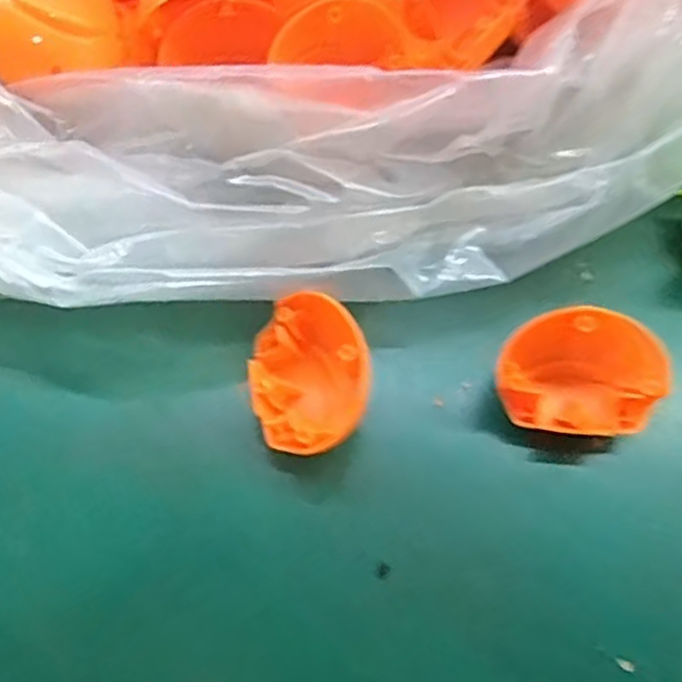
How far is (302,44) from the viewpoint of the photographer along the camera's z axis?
0.424 metres

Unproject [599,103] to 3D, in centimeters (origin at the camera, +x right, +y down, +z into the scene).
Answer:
(15.0, -13.8, 42.4)

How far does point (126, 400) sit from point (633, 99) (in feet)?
1.126

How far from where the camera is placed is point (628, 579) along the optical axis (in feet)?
1.263

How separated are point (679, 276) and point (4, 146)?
0.427m

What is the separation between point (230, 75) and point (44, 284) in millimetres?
156

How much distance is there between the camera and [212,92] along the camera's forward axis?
1.322 ft

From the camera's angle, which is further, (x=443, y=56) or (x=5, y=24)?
(x=443, y=56)

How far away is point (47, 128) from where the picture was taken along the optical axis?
0.426m

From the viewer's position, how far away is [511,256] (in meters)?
0.428

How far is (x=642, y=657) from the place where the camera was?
36.2 centimetres

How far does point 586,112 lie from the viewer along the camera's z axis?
1.400 ft

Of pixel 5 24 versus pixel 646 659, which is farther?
pixel 5 24

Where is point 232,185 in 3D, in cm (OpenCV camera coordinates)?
(-6.1, -8.6, 39.2)

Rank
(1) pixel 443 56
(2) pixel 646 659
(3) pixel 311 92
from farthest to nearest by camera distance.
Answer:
(1) pixel 443 56
(3) pixel 311 92
(2) pixel 646 659

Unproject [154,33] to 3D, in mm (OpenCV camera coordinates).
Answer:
(-117, -193, 447)

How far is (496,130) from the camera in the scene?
40.5 cm

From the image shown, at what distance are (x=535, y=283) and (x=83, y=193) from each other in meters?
0.285

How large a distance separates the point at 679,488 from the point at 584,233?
157 mm

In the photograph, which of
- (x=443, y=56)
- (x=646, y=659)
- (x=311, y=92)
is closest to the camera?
(x=646, y=659)

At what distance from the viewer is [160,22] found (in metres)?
0.445

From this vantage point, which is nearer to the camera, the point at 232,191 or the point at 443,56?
the point at 232,191

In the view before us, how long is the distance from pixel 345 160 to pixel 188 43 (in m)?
0.141
